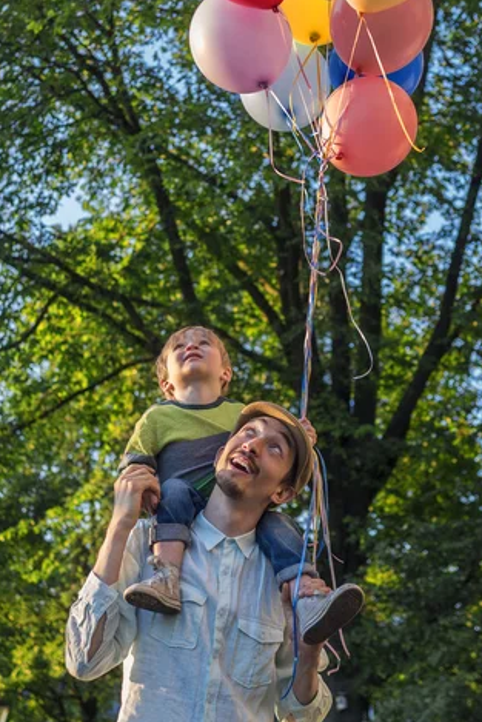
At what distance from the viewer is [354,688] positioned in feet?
40.7

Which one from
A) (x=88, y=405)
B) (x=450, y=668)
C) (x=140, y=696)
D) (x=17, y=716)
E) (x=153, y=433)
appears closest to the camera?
(x=140, y=696)

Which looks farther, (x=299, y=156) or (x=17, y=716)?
(x=17, y=716)

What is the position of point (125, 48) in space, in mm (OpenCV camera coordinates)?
(-1255, -3397, 13605)

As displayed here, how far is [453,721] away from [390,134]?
745 cm

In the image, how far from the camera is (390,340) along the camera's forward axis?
12.9 metres

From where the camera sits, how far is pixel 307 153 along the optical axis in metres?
12.4

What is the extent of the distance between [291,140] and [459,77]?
2.28 metres

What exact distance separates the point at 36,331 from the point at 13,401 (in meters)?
0.89

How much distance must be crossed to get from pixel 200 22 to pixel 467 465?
30.8 feet

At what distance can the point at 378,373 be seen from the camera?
13.6 metres

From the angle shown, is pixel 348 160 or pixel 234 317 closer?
pixel 348 160

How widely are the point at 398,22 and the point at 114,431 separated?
37.0ft

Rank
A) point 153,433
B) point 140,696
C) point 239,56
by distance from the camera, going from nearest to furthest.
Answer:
1. point 140,696
2. point 153,433
3. point 239,56

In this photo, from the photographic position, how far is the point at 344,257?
12792 mm

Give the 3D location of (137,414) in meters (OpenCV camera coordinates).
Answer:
(-1.24, 0.65, 15.19)

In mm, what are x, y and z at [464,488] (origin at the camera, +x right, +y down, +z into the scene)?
(2279, 1304, 12929)

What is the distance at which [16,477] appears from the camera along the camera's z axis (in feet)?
63.4

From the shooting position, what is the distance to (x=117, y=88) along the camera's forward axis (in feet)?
44.4

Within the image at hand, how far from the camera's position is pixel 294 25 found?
5451 mm

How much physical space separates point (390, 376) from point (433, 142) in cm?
325

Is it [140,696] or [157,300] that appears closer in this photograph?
[140,696]

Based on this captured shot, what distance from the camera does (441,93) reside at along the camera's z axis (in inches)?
559
